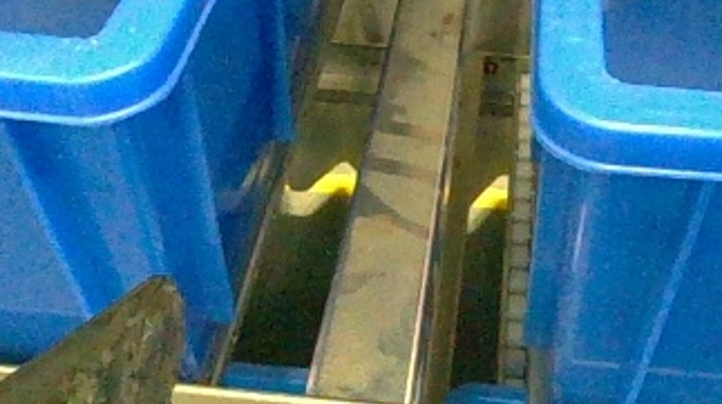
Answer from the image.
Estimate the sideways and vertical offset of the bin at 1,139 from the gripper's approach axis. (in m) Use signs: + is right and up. -0.131, -0.051
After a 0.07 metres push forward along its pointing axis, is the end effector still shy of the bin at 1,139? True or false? True.
